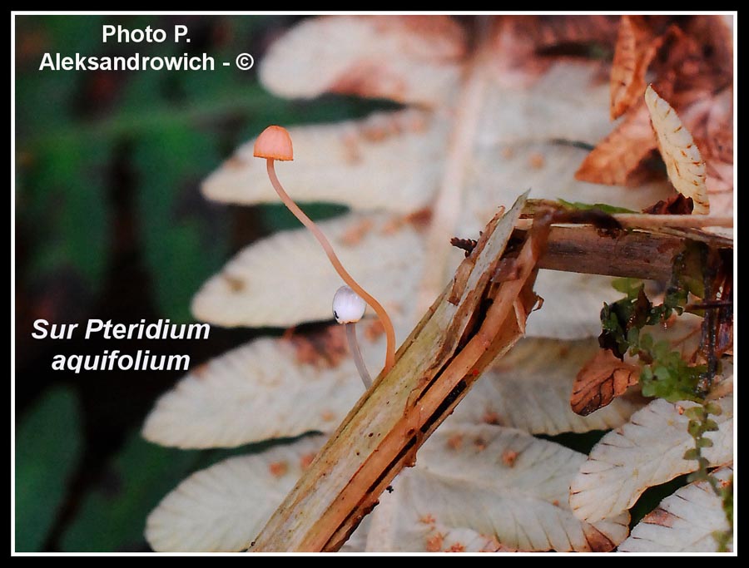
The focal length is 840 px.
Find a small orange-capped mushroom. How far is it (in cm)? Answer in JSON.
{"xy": [282, 150], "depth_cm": 6.2}
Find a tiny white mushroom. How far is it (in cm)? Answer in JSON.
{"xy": [349, 318], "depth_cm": 6.5}
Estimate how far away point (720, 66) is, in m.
0.077
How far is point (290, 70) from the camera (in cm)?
7.8
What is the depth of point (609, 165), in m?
0.077
